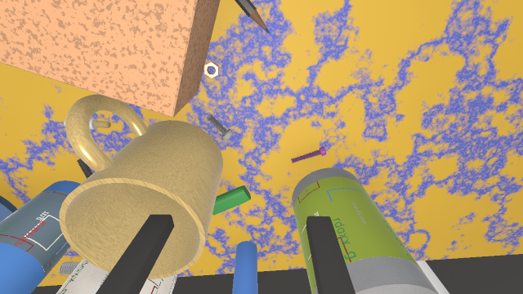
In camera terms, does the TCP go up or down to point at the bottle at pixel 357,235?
down

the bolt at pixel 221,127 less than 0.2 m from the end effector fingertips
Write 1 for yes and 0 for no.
1

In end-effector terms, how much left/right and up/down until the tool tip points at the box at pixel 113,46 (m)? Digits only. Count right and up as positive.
[-0.058, 0.086]

